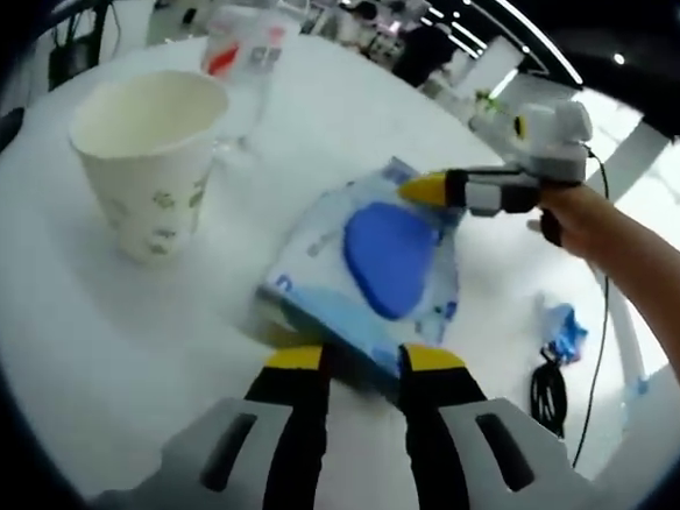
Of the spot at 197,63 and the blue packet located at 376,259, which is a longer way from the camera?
Comparing how far the spot at 197,63 and the blue packet located at 376,259 are from the camera, the farther is the spot at 197,63.
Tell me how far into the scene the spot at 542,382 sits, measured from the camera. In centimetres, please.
The spot at 542,382 lies at roughly 17.2 cm from the camera.
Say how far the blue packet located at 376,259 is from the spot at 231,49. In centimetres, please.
Taking depth into account, the blue packet located at 376,259 and the spot at 231,49 are 16.5 cm apart.
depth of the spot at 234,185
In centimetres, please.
Relative to the camera, the spot at 234,185 sits at a depth of 15.9 cm.
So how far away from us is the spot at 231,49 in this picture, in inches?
From where the picture was taken, the spot at 231,49 is about 3.8 in away.
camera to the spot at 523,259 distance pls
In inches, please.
Relative to the camera, the spot at 523,259 sits at a depth of 13.2 in.
